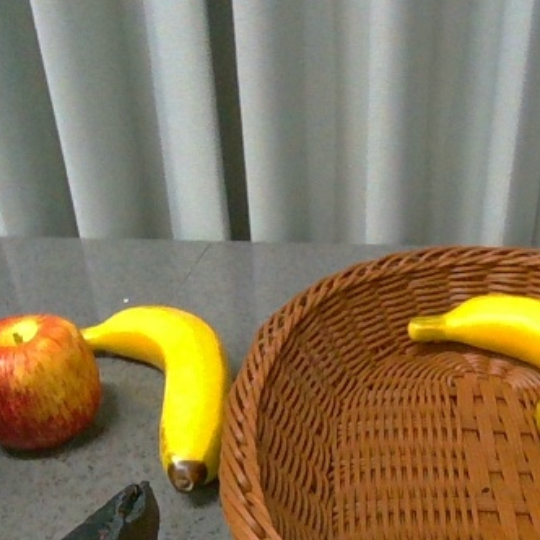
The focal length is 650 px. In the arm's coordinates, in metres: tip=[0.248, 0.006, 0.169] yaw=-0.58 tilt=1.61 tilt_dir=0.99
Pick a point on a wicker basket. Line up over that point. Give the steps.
Wicker basket: pixel (314, 490)
Spot straight below the gripper: below the picture
Error right in the picture ~ -0.027 m
Error up in the picture ~ 0.162 m
Picture right, in the arm's axes = (cos(yaw), sin(yaw)) = (cos(-0.58), sin(-0.58)) = (0.836, -0.548)
Picture up, in the arm's axes = (-sin(yaw), cos(yaw)) = (0.548, 0.836)
Move = error right * picture right + error up * picture up = -0.027 * (0.836, -0.548) + 0.162 * (0.548, 0.836) = (0.066, 0.150) m
New position = tip + move = (0.248, 0.006) + (0.066, 0.150) = (0.314, 0.156) m
Length of the move = sqrt(0.066**2 + 0.150**2) = 0.164 m
Lined up before moving (within 0.02 m)? 0.164 >= 0.02, so no
